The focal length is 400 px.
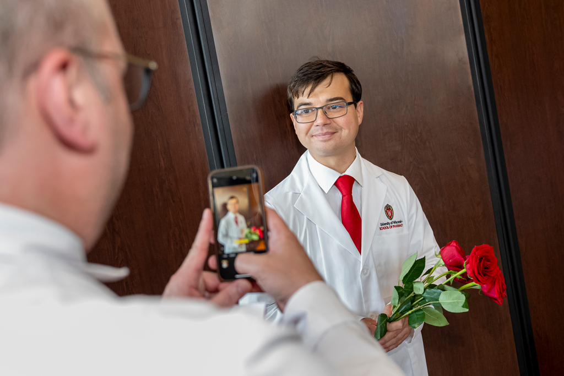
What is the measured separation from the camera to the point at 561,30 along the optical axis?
6.73 feet

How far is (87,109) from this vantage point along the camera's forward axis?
0.43 m

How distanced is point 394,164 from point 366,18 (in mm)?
658

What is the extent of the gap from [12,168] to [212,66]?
1.27 m

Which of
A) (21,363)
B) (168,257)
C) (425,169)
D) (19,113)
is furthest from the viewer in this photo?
(425,169)

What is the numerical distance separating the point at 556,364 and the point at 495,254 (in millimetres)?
714

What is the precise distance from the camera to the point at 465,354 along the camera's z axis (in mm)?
1914

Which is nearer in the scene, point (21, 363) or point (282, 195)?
point (21, 363)

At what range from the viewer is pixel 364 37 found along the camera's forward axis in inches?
69.4

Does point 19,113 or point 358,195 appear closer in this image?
point 19,113

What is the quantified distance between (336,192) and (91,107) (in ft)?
3.99

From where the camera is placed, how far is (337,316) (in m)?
0.52

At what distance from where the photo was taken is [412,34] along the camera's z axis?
1812 mm

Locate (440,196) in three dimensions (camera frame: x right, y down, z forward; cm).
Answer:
(74, 4, 188)

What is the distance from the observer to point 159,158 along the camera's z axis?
1515mm

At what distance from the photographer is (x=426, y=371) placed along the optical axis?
1.49m

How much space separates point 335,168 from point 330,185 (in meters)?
0.08

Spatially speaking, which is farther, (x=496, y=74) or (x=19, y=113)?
(x=496, y=74)

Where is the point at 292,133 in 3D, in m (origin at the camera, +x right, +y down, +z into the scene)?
(0.04, -0.23, 1.70)

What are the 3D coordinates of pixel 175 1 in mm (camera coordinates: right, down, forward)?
(-407, -715, 1535)

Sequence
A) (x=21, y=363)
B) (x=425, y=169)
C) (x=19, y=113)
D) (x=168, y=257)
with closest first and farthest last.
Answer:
(x=21, y=363), (x=19, y=113), (x=168, y=257), (x=425, y=169)

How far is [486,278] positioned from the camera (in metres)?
1.13

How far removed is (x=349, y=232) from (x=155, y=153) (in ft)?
2.57
